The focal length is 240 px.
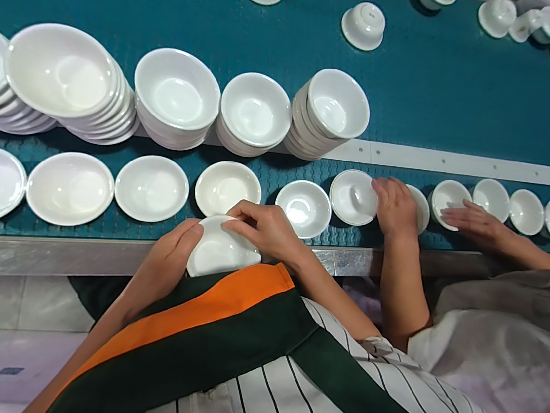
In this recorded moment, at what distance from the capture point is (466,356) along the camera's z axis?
1.033 feet

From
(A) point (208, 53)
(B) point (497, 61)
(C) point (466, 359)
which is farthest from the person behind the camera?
(B) point (497, 61)

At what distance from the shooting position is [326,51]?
1.848 ft

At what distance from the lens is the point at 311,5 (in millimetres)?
573

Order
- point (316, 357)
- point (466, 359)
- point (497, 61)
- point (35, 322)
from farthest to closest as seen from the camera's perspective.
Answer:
point (35, 322) → point (497, 61) → point (466, 359) → point (316, 357)

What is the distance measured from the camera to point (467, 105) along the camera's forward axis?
0.619m

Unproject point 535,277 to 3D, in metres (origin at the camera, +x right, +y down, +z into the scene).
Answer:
(0.454, 0.124, 0.415)

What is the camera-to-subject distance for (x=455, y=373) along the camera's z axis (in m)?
0.312

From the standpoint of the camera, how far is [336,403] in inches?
6.50

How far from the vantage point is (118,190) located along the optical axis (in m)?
0.391

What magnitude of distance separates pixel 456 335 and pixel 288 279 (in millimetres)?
274

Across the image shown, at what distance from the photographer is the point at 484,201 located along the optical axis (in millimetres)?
582

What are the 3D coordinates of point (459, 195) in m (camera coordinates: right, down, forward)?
(0.424, -0.025, 0.548)

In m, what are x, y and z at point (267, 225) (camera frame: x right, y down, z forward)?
(-0.011, 0.027, 0.334)

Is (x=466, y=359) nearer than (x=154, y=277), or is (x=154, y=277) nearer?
(x=154, y=277)

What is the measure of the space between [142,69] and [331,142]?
0.950 feet

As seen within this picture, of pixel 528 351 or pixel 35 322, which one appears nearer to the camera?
pixel 528 351

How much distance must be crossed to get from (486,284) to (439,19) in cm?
70.0

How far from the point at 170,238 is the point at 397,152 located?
52.9cm

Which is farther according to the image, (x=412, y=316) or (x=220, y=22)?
(x=220, y=22)

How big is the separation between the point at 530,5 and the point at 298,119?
34.81 inches

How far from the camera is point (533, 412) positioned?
10.30 inches

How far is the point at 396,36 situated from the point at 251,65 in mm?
409
